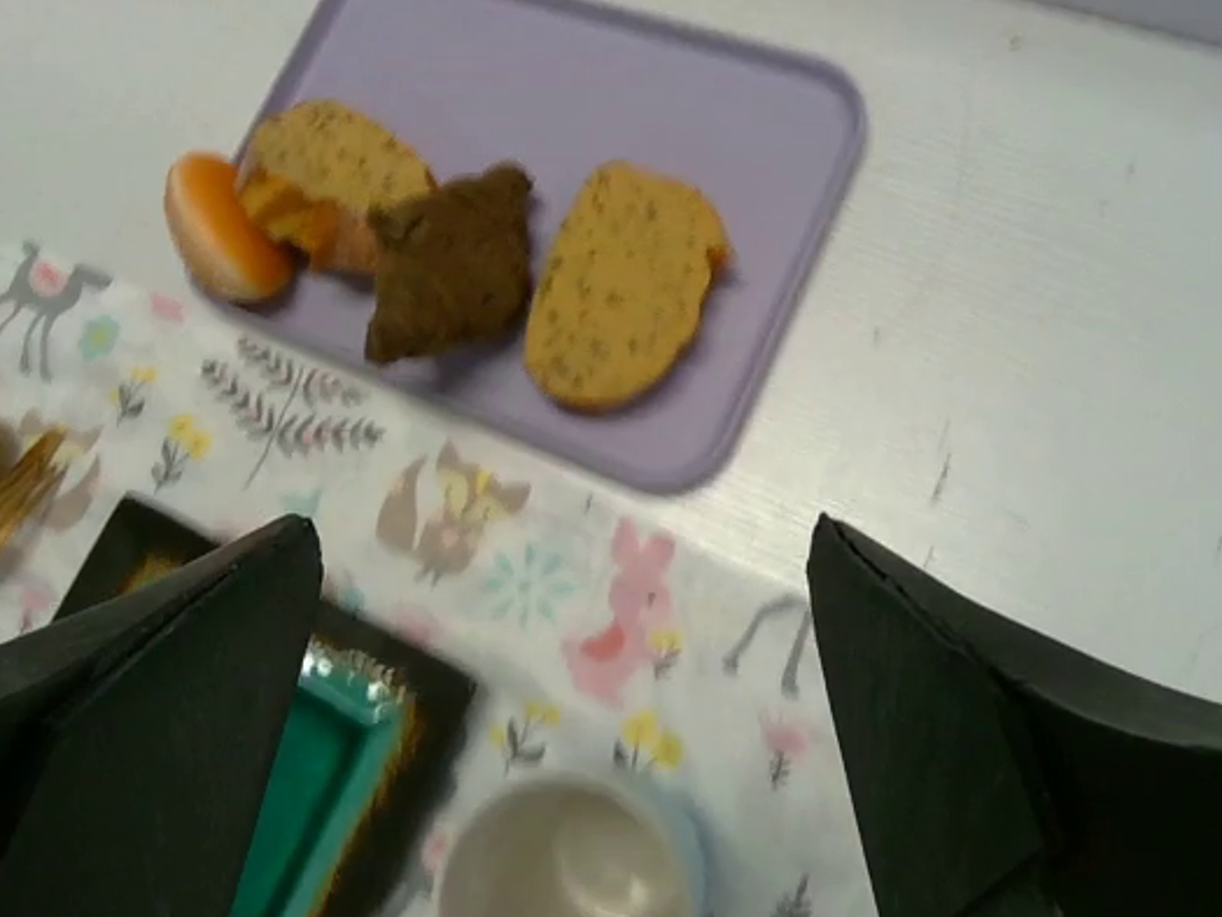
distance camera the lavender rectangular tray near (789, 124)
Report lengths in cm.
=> 42.9 centimeters
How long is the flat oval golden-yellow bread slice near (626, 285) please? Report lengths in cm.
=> 11.4 centimeters
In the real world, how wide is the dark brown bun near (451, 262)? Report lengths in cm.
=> 6.6 centimeters
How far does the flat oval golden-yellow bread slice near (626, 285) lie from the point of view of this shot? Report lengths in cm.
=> 40.4 centimeters
